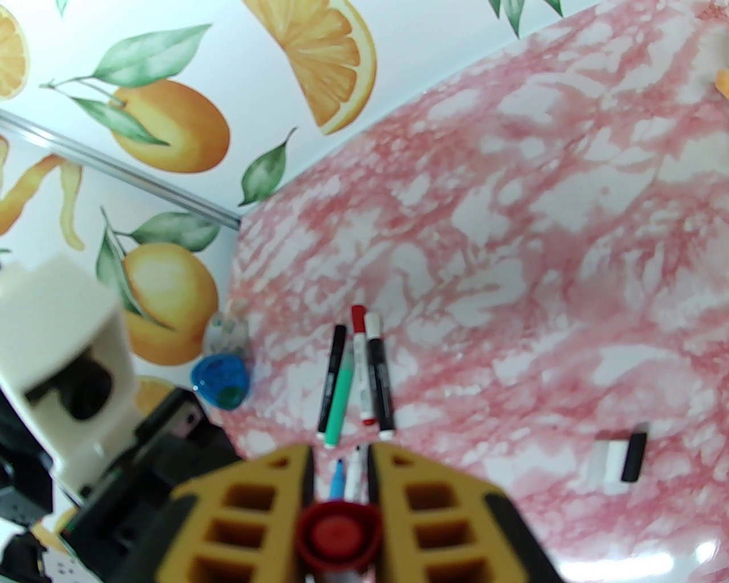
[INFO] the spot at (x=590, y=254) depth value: 266 mm
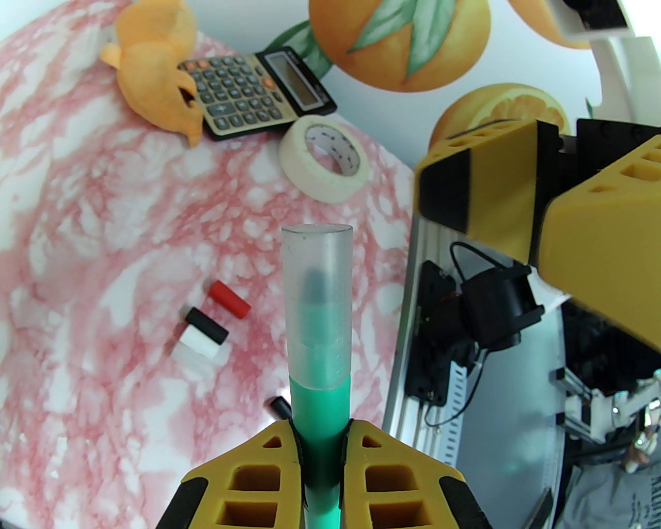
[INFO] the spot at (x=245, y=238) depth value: 338 mm
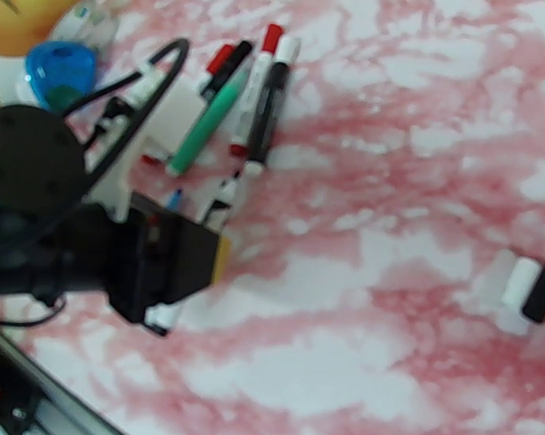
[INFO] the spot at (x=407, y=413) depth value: 308 mm
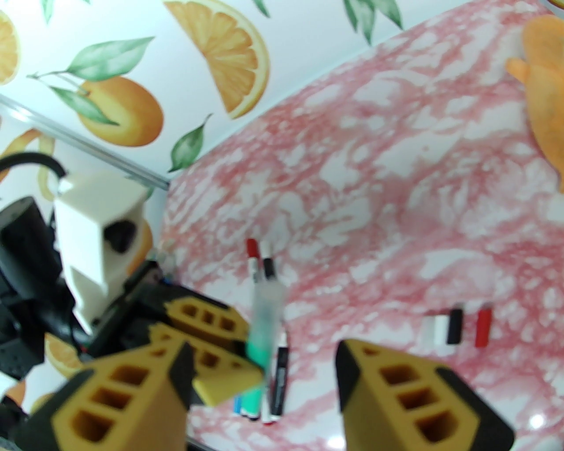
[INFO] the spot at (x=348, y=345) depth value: 82 mm
